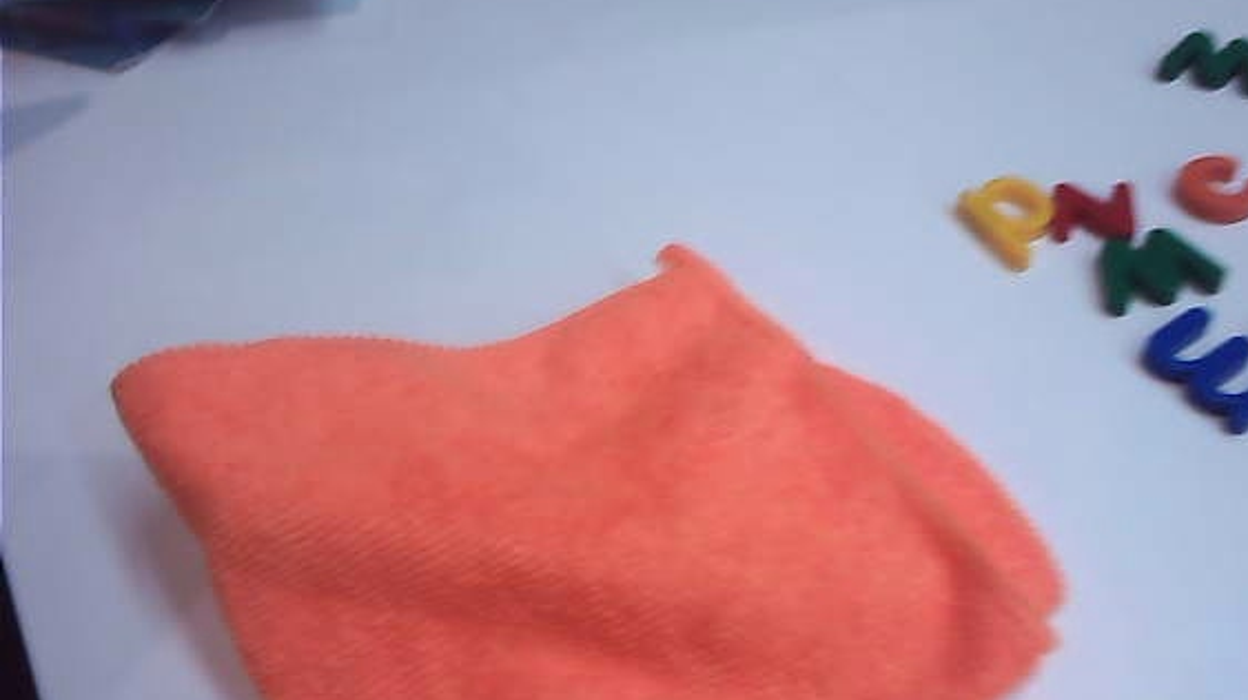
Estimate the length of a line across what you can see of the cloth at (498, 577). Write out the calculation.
True size ≈ 15.7 cm
Opposite edges: (260, 689), (892, 393)
Apparent size = sqrt((892 - 260)^2 + (689 - 393)^2) = 698 px
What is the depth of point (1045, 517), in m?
0.242
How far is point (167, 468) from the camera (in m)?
0.215
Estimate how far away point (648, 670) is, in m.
0.202
